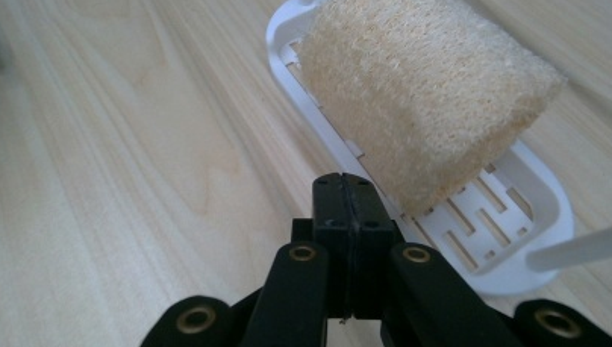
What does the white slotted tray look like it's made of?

Plastic

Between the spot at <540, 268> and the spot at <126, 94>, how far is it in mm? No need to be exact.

About 198 mm apart.

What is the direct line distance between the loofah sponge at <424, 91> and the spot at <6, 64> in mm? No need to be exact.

The distance is about 218 mm.

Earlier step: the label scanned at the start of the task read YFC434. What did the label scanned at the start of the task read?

The label read YFC434.

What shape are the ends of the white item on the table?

Rounded

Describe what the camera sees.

A black gripper with its jaws closed reaches in from the bottom of the view. Beyond it, a beige, rough-textured block rests on a white slotted tray. Both are on a light surface with a wood-grain pattern.

